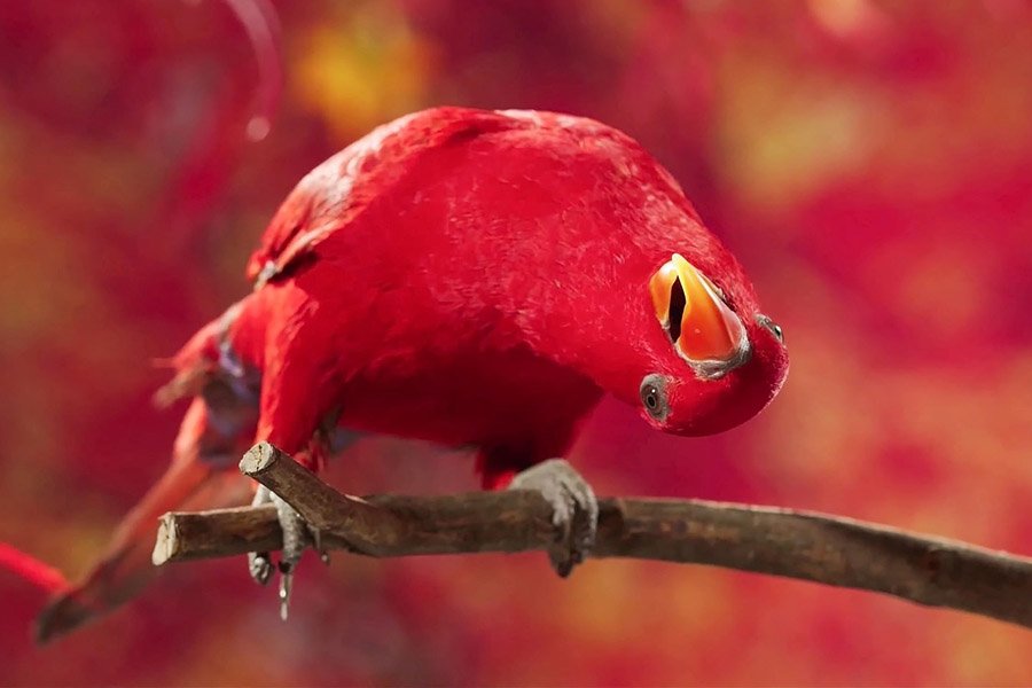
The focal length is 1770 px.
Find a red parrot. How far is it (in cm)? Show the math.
Pixel: (463, 320)
Edge pixels: (45, 612), (716, 240)
Apparent size = sqrt((716 - 45)**2 + (612 - 240)**2) = 767 px
Physical size ~ 24.0 cm
Distance from the camera = focal length * physical size / apparent size = 1770 * 24.0 / 767 = 55.4 cm
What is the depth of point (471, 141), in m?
0.557
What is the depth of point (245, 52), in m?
0.793
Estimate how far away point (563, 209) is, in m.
0.526
